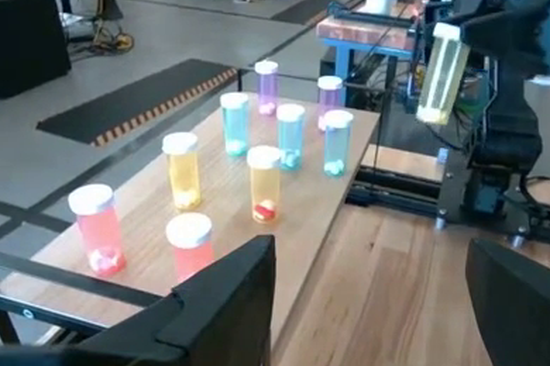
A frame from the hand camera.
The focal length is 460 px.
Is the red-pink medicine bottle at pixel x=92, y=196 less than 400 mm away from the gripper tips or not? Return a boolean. true
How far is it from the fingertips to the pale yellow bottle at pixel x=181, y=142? 0.307 m
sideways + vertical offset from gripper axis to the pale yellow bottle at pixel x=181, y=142 left by 0.141 m / down by 0.045 m
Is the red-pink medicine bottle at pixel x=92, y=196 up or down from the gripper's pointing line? down
